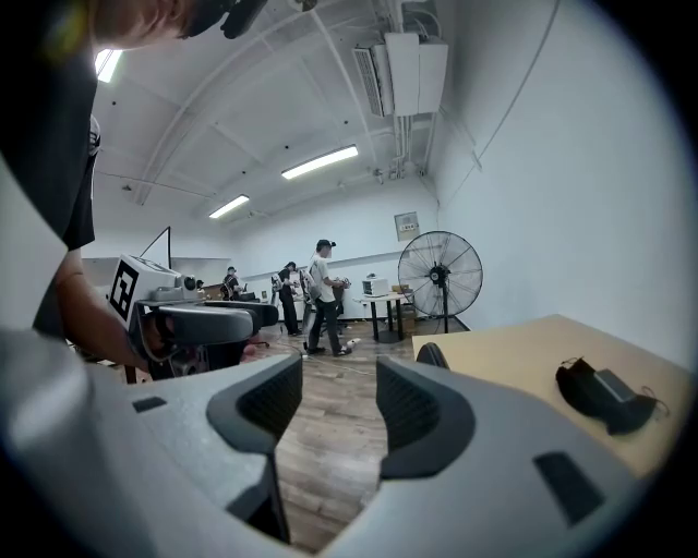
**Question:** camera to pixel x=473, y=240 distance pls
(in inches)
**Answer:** 70.9 inches.

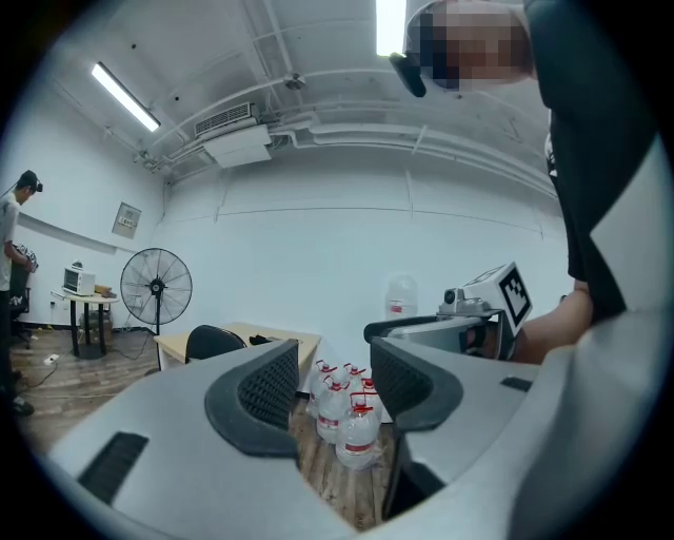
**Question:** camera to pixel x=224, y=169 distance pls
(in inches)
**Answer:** 88.8 inches.

